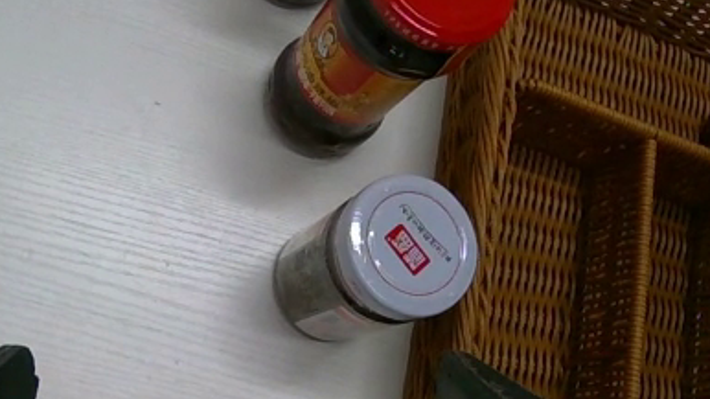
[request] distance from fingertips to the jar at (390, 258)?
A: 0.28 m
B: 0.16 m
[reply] B
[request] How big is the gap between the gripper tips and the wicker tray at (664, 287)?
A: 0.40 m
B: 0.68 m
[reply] A
